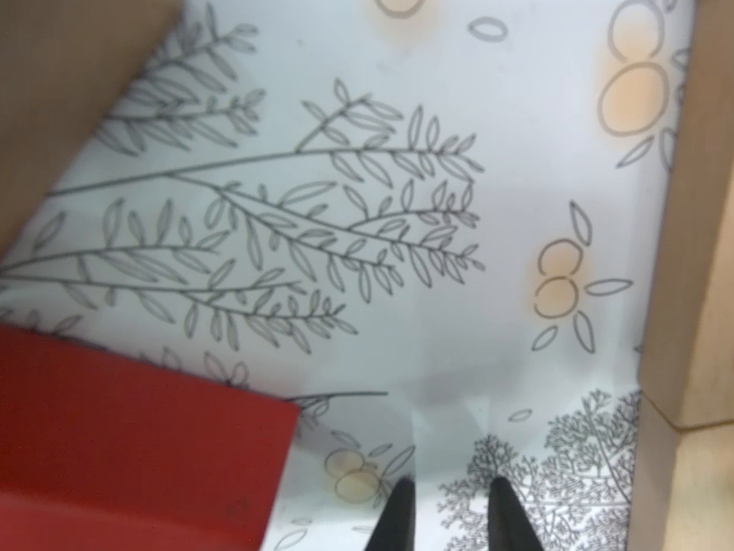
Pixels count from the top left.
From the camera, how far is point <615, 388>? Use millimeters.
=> 82 millimeters.
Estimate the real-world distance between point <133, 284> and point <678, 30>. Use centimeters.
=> 10.1 centimeters.
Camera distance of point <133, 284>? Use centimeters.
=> 7.7 centimeters.
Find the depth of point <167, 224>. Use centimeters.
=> 7.3 centimeters.
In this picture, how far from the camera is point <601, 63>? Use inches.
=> 2.3 inches.
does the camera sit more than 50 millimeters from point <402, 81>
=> Yes.
